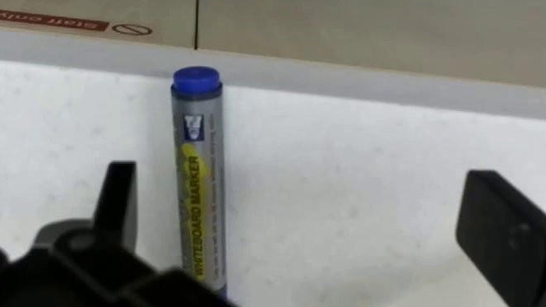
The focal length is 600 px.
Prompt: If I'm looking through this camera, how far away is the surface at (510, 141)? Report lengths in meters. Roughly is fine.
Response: That's 0.25 meters.

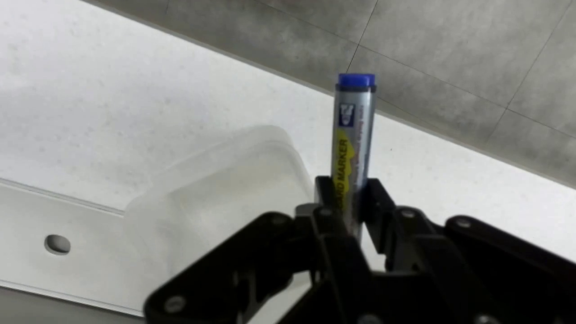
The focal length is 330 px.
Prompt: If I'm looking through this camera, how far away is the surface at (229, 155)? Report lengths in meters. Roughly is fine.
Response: That's 0.27 meters.

